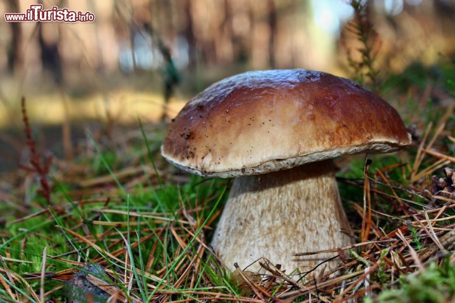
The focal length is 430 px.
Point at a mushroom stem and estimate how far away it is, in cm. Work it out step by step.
Pixel: (284, 218)
Endpoints: (213, 238), (340, 203)
Span in pixels = √((340 − 213)² + (238 − 203)²) = 132 px
True span ≈ 6.7 cm
Distance = focal length × true span / span in pixels = 430 × 6.7 / 132 = 21.8 cm
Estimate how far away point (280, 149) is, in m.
0.173
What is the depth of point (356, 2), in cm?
25.0
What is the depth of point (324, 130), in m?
0.176
